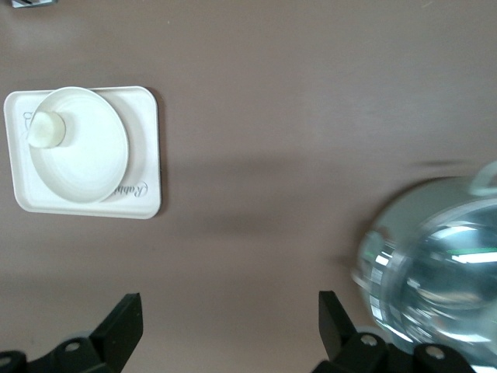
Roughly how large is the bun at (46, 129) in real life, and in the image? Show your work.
Real span ≈ 6.2 cm
Edge pixels: (45, 147), (49, 111)
Span in pixels = √((49 - 45)² + (147 - 111)²) = 36 px
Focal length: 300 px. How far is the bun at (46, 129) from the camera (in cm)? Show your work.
Depth = focal length × real span / span in pixels = 300 × 6.2 / 36 = 51.7 cm
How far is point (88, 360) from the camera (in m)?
0.095
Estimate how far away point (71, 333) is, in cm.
61.0
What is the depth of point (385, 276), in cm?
34.0
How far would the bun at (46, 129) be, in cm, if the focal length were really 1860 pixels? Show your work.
Depth = focal length × real span / span in pixels = 1860 × 6.2 / 36 = 320.3 cm
